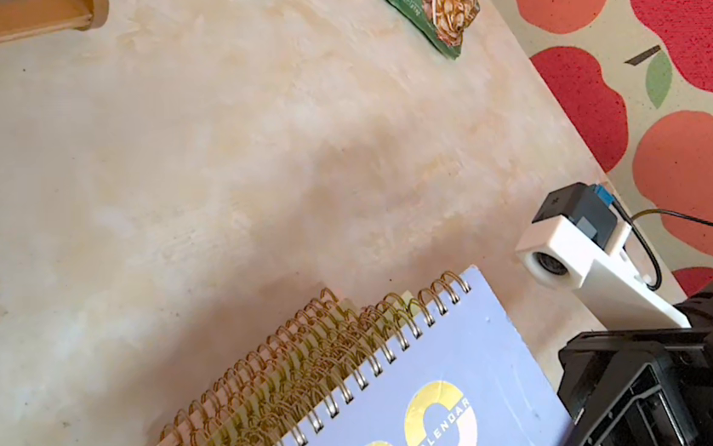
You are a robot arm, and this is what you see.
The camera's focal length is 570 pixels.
Tell me if the point at (x=186, y=445) is farther away than the point at (x=443, y=113). Reply YES or NO.
NO.
What is the distance between the camera and the point at (x=558, y=151)? In millimeters, please. A rough figure will do.
Approx. 677 millimetres.
If I drew a straight line from the point at (x=443, y=113) to the point at (x=630, y=338), how long would it be? In millimeters, please. A rough figure will do.
Approx. 314 millimetres.
I need to know: is the point at (x=76, y=202) nearer the camera than the point at (x=213, y=7) is? Reply YES or NO.
YES.
Note to self: check how much farther the point at (x=106, y=33) is from the camera than the point at (x=630, y=338). In millimeters, please. A rough figure will do.
Approx. 68 millimetres.
